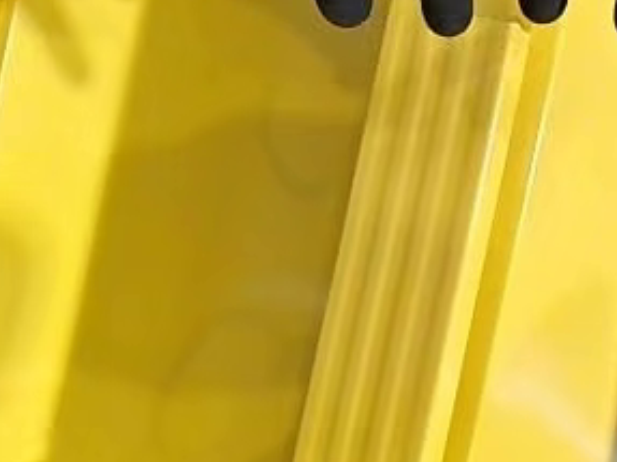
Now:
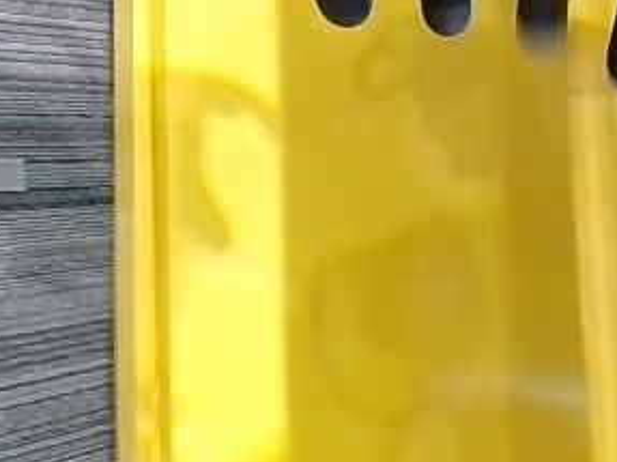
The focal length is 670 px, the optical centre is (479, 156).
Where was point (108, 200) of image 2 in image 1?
out of view
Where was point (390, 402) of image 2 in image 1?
[195, 292]
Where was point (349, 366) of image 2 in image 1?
[161, 250]
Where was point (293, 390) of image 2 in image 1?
[98, 260]
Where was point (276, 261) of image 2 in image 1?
[109, 133]
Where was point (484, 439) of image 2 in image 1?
[280, 344]
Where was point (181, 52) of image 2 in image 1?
out of view
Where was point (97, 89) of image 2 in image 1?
out of view
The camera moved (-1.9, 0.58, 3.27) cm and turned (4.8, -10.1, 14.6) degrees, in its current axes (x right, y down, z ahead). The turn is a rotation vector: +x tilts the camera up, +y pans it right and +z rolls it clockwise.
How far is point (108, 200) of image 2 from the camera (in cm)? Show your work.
Match in image 1: out of view, so can't triangulate
Depth by eye ≈ 48.4 cm
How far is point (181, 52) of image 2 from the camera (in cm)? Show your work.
Match in image 1: out of view, so can't triangulate
Depth by eye ≈ 40.4 cm
